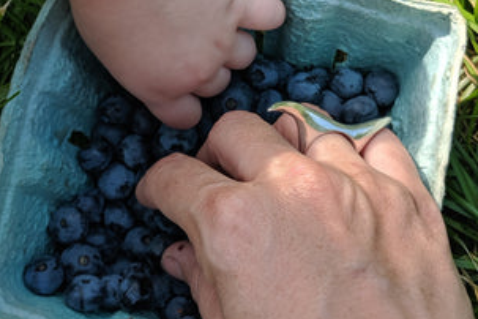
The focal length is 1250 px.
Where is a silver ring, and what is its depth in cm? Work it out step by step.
Location: (330, 123)
Edge pixels: (270, 106), (379, 131)
Span in pixels = √((379 − 270)² + (131 − 106)²) = 112 px
Physical span ≈ 2.9 cm
Distance from the camera = focal length × physical span ÷ span in pixels = 1250 × 2.9 ÷ 112 = 32.4 cm
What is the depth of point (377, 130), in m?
0.321
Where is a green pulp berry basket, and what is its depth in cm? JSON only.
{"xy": [78, 95], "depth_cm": 34.1}
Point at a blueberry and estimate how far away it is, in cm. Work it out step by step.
Location: (174, 141)
Edge pixels: (153, 142), (197, 138)
Span in pixels = √((197 − 153)² + (142 − 138)²) = 44 px
Physical span ≈ 1.2 cm
Distance from the camera = focal length × physical span ÷ span in pixels = 1250 × 1.2 ÷ 44 = 34.1 cm
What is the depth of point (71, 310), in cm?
32.1
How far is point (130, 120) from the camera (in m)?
0.345
